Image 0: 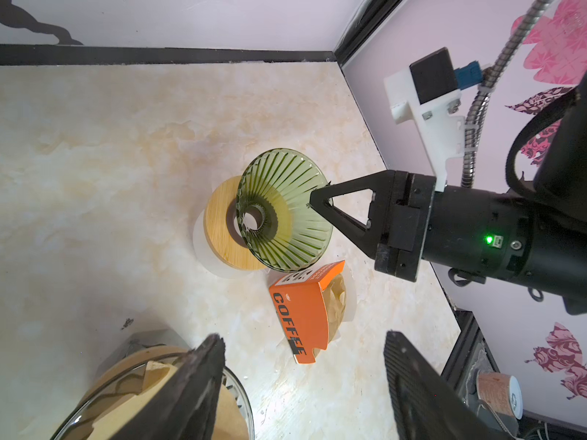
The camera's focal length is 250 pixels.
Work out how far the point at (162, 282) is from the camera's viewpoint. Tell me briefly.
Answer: Estimated at 11.9 inches.
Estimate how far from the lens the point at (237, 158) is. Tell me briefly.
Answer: Estimated at 15.4 inches.
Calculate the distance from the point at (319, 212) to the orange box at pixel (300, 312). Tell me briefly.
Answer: My estimate is 6.0 inches.
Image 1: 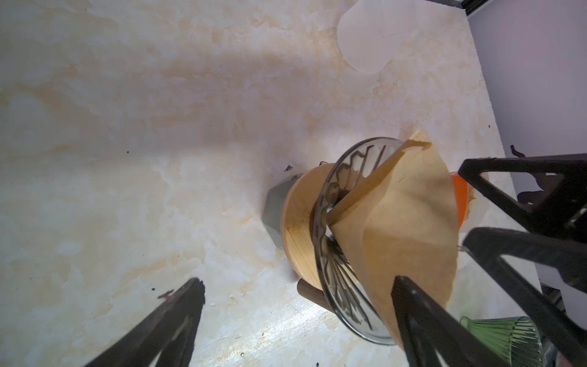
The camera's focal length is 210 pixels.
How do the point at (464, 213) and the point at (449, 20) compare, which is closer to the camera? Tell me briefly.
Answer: Should be the point at (464, 213).
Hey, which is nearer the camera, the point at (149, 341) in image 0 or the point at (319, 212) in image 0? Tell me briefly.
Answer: The point at (319, 212) in image 0 is closest.
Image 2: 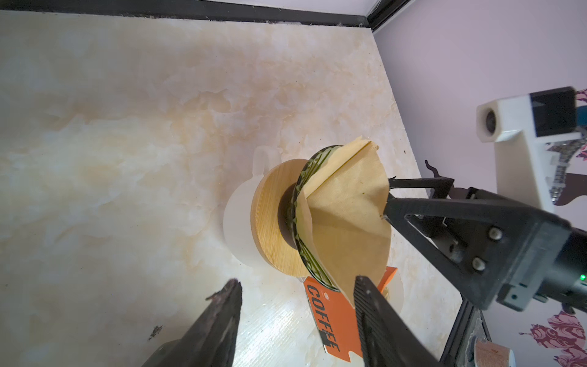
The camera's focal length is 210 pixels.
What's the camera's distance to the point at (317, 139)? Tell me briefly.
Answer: 13.5 inches, roughly.
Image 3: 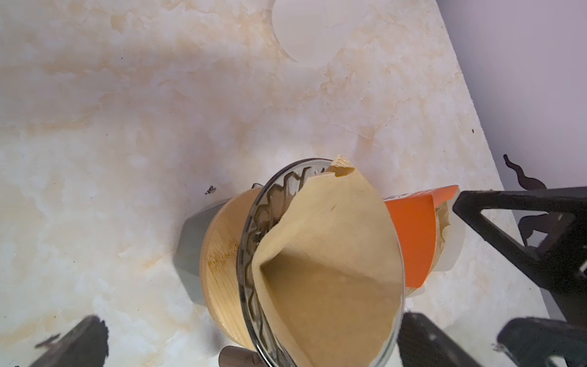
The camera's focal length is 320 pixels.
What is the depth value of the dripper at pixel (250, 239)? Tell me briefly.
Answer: The depth is 5.8 inches.
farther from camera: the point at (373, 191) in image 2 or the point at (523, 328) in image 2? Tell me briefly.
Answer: The point at (523, 328) in image 2 is the farther one.
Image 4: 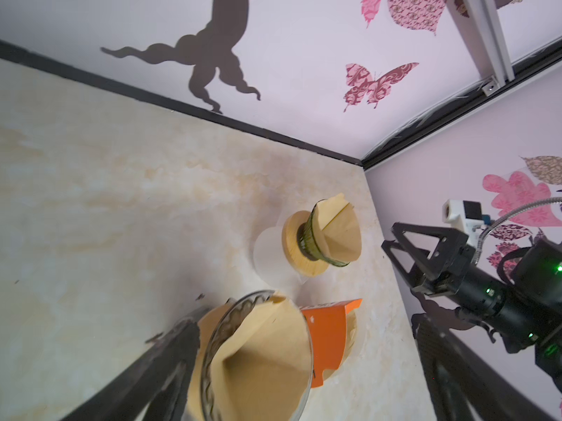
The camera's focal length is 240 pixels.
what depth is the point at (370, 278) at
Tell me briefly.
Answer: 23.9 inches from the camera.
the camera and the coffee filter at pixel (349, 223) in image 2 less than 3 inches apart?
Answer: no
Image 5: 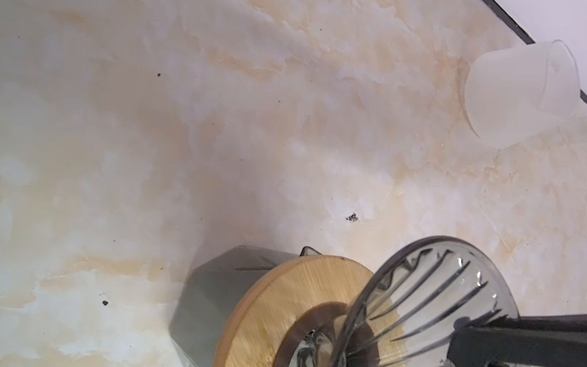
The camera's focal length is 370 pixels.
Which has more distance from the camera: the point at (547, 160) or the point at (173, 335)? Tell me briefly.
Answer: The farther one is the point at (547, 160).
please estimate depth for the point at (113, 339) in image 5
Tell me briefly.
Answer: Close to 8.3 inches.
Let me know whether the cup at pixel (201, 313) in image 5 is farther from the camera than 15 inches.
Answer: no
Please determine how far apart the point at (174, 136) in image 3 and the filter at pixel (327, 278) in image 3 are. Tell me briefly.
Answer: My estimate is 7.6 inches.
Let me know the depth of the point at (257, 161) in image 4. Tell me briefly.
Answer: Depth: 19.7 inches.
